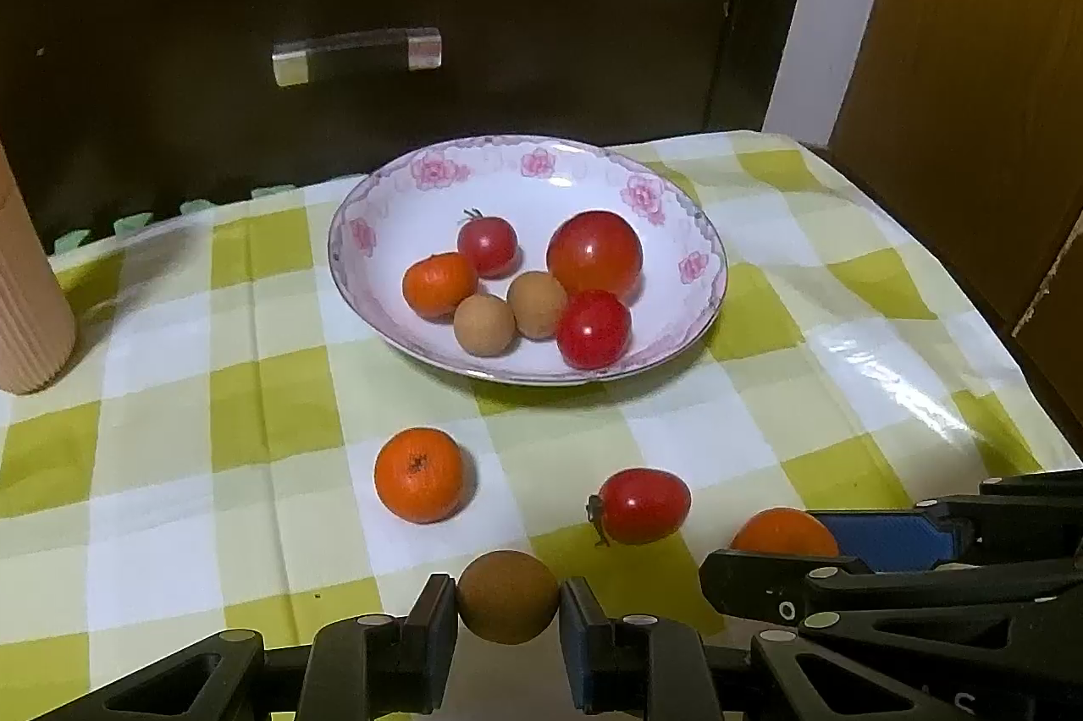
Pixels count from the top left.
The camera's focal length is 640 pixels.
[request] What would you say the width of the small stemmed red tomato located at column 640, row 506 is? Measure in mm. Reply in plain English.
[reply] The true width of the small stemmed red tomato located at column 640, row 506 is 27 mm.
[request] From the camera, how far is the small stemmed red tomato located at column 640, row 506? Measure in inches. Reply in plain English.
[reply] The small stemmed red tomato located at column 640, row 506 has a depth from the camera of 8.6 in.
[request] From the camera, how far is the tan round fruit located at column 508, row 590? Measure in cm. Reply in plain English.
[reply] The range from the camera to the tan round fruit located at column 508, row 590 is 14.9 cm.
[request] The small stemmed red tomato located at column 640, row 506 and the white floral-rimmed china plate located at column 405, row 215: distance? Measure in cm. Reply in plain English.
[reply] The distance of the small stemmed red tomato located at column 640, row 506 from the white floral-rimmed china plate located at column 405, row 215 is about 19.6 cm.
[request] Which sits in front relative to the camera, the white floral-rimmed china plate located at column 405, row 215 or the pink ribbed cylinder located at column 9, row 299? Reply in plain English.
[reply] Depth-wise, of the white floral-rimmed china plate located at column 405, row 215 and the pink ribbed cylinder located at column 9, row 299, the nearer is the pink ribbed cylinder.
